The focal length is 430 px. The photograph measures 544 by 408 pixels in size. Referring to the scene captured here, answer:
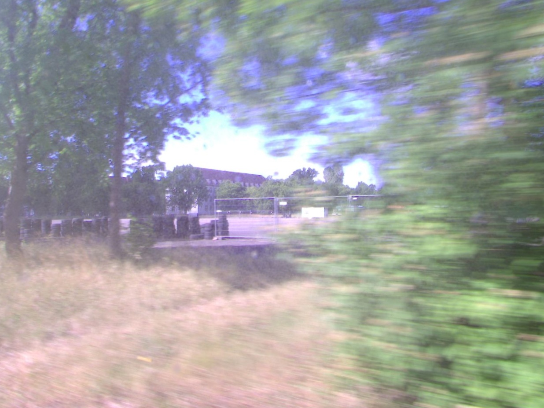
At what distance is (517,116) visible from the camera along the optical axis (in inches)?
81.0

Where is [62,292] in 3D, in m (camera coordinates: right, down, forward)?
(-3.22, 1.30, 6.40)

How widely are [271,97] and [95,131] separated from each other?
369 inches

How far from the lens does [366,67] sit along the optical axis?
1807mm

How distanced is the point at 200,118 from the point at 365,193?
28.0ft

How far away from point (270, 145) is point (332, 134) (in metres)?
0.54

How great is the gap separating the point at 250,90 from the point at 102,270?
549 centimetres

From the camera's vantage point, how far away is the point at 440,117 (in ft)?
11.0

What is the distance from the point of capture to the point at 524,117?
2.14 m

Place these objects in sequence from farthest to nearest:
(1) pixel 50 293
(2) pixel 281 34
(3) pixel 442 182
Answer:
(1) pixel 50 293 → (3) pixel 442 182 → (2) pixel 281 34

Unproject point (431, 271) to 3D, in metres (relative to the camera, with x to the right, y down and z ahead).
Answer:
(1.02, 0.42, 2.84)

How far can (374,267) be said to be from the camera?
2795 millimetres

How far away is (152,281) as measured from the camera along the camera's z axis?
669 cm

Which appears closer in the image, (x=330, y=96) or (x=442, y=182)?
(x=442, y=182)

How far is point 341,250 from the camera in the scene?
2826 mm

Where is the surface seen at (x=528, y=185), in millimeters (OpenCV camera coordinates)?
(1205, -80, 2136)

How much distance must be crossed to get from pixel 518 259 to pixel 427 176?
1.16 metres

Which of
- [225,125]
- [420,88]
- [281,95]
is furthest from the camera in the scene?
[420,88]

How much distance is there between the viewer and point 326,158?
9.79 ft

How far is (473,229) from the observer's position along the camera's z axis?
233cm

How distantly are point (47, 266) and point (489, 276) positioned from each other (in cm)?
822

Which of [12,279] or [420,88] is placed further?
[12,279]

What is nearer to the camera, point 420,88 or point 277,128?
point 277,128
